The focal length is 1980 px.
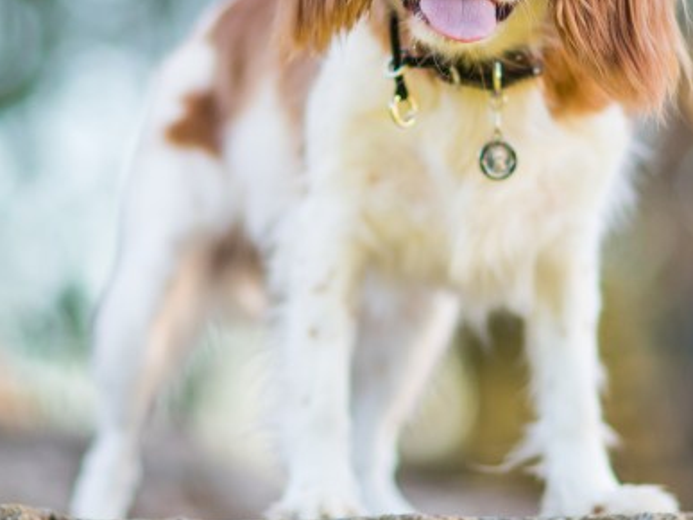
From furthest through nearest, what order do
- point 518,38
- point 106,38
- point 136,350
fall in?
point 106,38, point 136,350, point 518,38

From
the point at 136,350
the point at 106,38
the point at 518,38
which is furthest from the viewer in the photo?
the point at 106,38

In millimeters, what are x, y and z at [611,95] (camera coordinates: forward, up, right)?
(3989, 330, 533)

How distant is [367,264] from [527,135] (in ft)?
1.57

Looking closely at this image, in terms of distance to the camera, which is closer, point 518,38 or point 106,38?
point 518,38

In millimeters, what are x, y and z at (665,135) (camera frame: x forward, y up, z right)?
(15075, 946, 2419)

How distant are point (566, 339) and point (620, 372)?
31.5 ft

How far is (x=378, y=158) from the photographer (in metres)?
3.99

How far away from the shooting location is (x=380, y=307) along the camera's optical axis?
4708mm

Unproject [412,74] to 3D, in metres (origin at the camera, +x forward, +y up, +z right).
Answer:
(3.94, 0.37, 0.13)

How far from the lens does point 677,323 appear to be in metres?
18.6

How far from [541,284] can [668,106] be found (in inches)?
20.0

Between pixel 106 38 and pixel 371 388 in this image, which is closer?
pixel 371 388

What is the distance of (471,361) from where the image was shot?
1436 centimetres

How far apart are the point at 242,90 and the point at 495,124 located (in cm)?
93

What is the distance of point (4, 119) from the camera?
45.3 ft

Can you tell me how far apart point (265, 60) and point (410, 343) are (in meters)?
0.77

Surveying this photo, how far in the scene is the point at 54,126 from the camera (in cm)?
1386

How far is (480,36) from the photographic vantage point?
3.70 metres

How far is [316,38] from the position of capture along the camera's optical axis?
407 centimetres

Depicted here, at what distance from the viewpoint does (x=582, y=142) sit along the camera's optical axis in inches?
157

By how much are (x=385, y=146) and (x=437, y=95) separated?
0.15 m
